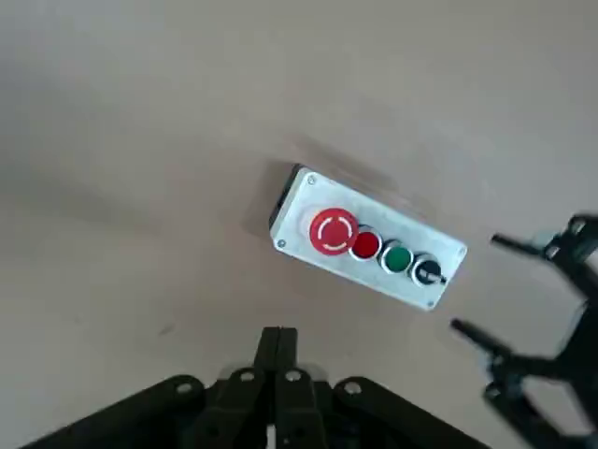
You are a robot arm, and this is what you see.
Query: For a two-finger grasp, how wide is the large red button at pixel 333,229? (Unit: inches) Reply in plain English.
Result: 1.5 inches wide.
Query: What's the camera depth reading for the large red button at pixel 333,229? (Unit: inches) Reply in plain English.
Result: Looks like 11.2 inches.
